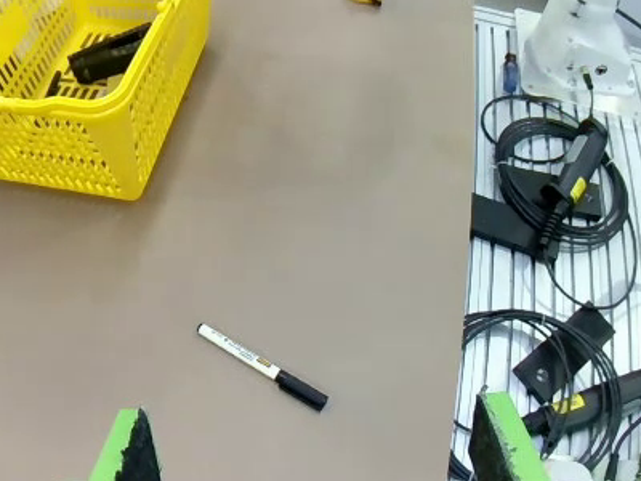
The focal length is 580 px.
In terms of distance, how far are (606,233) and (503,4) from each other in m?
1.833

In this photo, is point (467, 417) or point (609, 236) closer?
point (467, 417)

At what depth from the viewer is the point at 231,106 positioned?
26.63 inches

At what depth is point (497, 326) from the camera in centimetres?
70.7

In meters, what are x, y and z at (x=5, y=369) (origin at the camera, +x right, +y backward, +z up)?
(-0.305, -0.498, -0.127)

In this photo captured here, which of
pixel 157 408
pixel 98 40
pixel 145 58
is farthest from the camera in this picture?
pixel 98 40

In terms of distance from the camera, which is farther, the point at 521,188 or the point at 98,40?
the point at 521,188

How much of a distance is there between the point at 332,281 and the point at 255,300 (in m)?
0.078

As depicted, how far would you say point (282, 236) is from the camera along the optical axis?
59.0cm

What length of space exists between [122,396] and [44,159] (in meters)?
0.243

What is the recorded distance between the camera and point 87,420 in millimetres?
481

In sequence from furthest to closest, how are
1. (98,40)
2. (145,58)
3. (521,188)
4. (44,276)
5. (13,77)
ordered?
(521,188) → (98,40) → (13,77) → (44,276) → (145,58)

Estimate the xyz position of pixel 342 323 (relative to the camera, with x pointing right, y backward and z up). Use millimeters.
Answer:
(21, -546, -78)

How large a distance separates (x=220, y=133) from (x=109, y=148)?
0.605 ft

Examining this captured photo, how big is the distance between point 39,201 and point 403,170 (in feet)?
1.344

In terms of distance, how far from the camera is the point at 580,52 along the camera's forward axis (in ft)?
2.837

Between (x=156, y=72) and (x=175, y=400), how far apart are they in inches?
12.07

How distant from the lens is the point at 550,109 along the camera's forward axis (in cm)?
90.6

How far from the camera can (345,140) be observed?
65.7 cm

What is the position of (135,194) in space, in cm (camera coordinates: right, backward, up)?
(-19.3, -58.3, 4.8)

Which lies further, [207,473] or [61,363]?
[61,363]

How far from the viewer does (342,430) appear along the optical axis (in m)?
0.493

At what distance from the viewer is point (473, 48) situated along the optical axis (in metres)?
0.756
